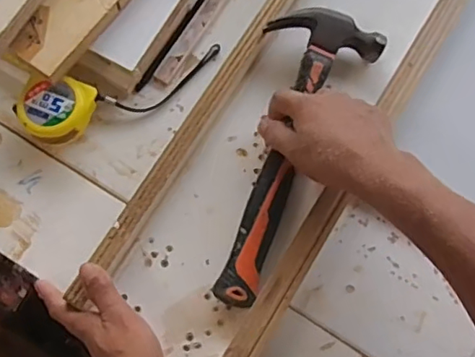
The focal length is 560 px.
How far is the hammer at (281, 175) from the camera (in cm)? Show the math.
Edges: (353, 19), (212, 294)
Physical size across the line of sight ~ 27.1 cm
Apparent size = sqrt((353 - 212)**2 + (294 - 19)**2) = 309 px
Depth = focal length * physical size / apparent size = 560 * 27.1 / 309 = 49.1 cm
